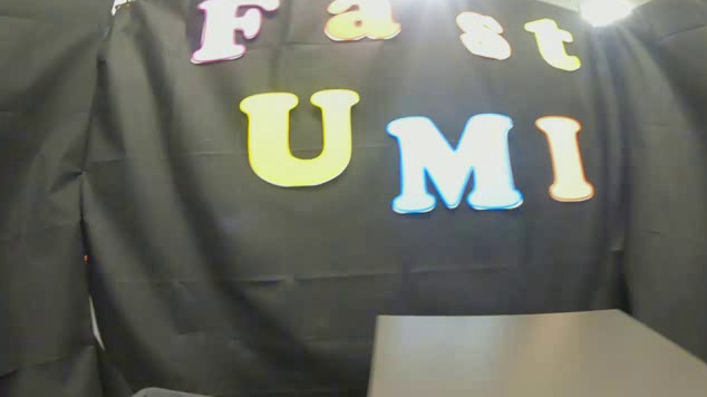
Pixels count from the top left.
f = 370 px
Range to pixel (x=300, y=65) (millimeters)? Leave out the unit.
1038
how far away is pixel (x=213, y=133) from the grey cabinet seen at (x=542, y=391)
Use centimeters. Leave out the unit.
100.3
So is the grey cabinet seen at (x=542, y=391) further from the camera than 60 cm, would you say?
No.
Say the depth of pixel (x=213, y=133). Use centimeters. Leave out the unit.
97.1
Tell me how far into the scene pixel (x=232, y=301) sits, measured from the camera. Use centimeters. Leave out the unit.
91.1
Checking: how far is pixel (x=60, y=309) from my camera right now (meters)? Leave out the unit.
0.683
